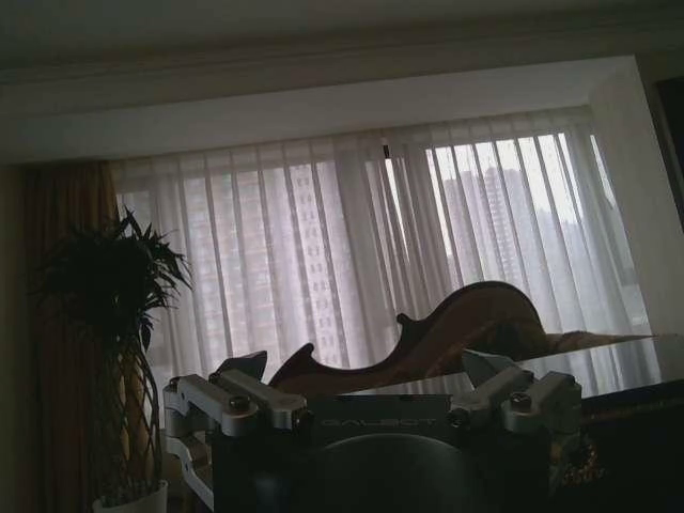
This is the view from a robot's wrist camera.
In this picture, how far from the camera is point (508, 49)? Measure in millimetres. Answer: About 2304 mm.
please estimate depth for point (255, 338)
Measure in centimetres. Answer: That's 284.2 cm.
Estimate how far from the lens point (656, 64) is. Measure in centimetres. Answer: Its depth is about 239.0 cm.
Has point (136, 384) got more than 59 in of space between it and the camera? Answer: Yes
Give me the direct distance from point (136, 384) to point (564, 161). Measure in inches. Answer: My estimate is 134.7 in.
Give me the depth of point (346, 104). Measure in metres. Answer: About 2.474 m.
